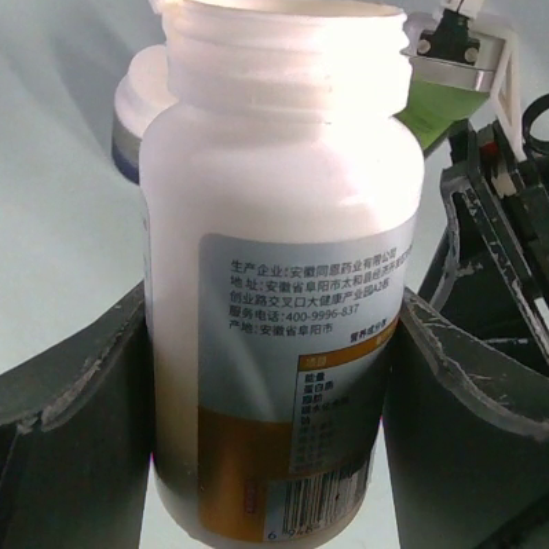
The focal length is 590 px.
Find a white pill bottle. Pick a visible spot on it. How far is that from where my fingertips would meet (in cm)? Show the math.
Where the fingertips would meet: at (275, 295), depth ≈ 14.9 cm
White pill bottle: at (284, 160), depth ≈ 8.6 cm
Forward = object depth - fingertip depth = 8.6 - 14.9 = -6.3 cm
Right of the fingertips ≈ 0.2 cm
Down from the fingertips ≈ -2.8 cm
Total distance = sqrt(forward^2 + right^2 + down^2) = sqrt((-6.3)^2 + 0.2^2 + (-2.8)^2) = 6.9 cm
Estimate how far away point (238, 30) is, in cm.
8.2
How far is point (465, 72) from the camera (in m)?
0.239
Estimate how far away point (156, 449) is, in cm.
12.0
